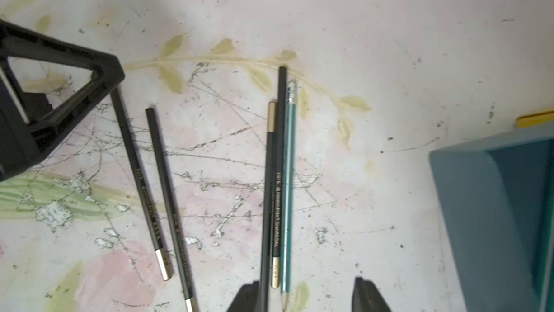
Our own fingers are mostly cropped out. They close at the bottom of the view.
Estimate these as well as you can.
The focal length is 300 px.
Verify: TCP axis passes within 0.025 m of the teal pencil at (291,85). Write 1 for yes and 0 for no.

1

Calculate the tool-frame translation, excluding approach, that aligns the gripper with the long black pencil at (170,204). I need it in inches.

left: 4.5; down: 3.2

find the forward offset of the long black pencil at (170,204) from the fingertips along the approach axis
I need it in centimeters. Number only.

13.8

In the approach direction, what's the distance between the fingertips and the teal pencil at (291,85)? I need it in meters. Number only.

0.194

